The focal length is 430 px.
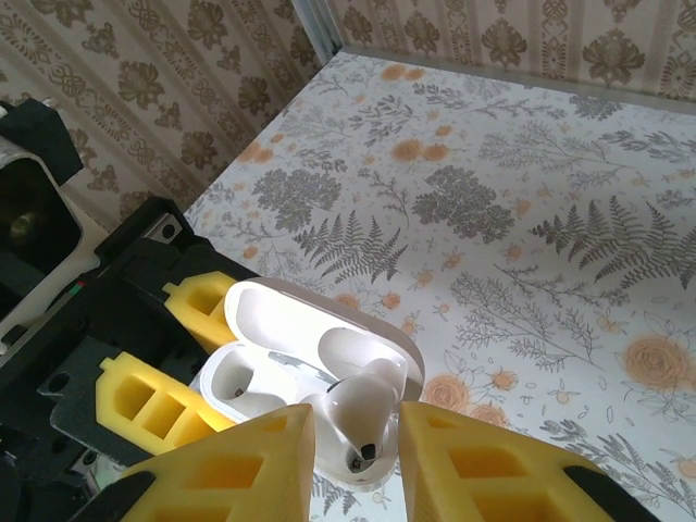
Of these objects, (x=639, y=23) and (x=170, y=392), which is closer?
(x=170, y=392)

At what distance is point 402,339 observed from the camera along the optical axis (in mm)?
112

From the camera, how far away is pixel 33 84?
0.543m

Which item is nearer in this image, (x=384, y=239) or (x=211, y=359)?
(x=211, y=359)

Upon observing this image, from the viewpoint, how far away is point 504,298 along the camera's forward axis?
1.365 feet

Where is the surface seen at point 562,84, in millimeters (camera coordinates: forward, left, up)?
(544, -274, 228)

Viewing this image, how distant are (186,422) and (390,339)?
0.206 feet

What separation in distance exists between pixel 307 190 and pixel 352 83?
0.227m

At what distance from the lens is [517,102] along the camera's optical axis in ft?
1.783

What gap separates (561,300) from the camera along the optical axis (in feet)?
1.294

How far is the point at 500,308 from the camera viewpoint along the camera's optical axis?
412mm

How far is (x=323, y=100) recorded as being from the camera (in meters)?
0.703

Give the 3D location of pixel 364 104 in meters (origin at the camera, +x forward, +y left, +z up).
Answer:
(0.656, -0.021, 0.241)

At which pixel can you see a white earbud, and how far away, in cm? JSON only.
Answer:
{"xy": [364, 418], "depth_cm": 9.7}

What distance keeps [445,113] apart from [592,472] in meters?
0.578

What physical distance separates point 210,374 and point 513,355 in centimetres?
32.9

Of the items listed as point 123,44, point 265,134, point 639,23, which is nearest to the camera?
point 639,23

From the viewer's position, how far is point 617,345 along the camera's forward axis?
0.358m
